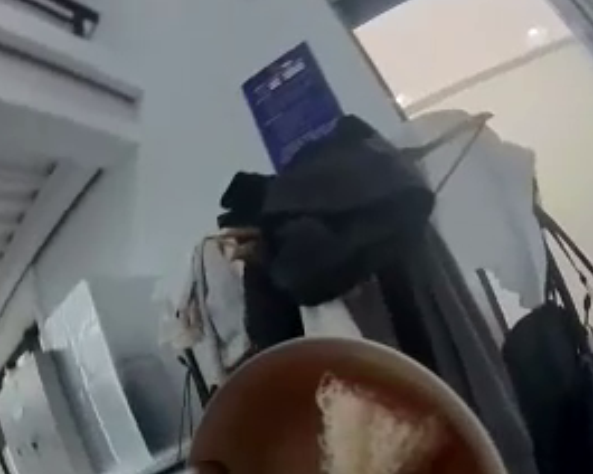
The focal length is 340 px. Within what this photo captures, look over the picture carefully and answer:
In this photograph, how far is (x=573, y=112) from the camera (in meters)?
1.07

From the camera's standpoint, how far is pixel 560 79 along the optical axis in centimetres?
111.6

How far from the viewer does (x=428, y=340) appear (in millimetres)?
573

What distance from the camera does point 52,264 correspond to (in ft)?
6.14

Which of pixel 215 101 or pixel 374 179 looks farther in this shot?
pixel 215 101

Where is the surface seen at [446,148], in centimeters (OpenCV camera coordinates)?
(30.1, -19.4, 66.0)

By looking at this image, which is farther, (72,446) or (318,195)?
(72,446)

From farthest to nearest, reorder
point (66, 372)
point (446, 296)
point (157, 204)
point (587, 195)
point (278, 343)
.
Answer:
point (157, 204)
point (66, 372)
point (587, 195)
point (278, 343)
point (446, 296)

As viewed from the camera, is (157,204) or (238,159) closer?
(238,159)

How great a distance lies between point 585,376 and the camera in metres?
0.47

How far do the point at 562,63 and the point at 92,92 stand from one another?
2055 millimetres

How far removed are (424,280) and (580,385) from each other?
393 millimetres

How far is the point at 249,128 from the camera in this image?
1285mm

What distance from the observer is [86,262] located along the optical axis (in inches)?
67.84

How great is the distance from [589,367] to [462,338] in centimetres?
29.8

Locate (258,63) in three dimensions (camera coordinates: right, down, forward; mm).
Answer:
(-161, -677, 1316)

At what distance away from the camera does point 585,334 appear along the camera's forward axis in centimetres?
52.9

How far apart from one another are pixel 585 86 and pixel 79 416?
242.1cm

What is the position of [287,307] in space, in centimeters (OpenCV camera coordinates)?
(-2.1, 14.2, 68.3)

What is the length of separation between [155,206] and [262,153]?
0.58 meters

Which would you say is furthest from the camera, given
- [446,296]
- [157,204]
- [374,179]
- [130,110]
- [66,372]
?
[130,110]

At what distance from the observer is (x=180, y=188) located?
142.7cm

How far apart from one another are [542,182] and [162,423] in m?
1.65
